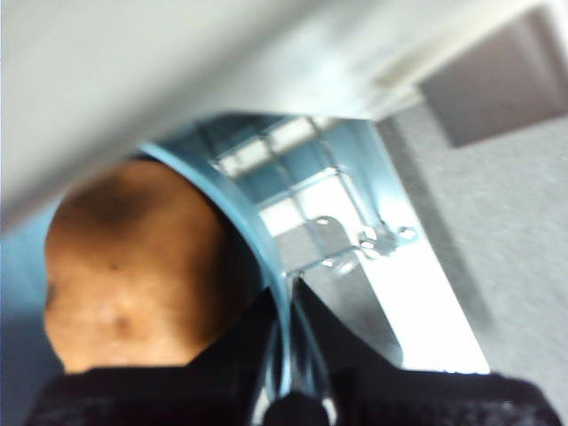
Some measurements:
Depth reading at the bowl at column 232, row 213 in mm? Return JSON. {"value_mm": 98}
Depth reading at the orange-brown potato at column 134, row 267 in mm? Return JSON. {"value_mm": 104}
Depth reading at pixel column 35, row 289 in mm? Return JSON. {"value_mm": 150}
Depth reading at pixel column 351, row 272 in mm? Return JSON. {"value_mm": 246}
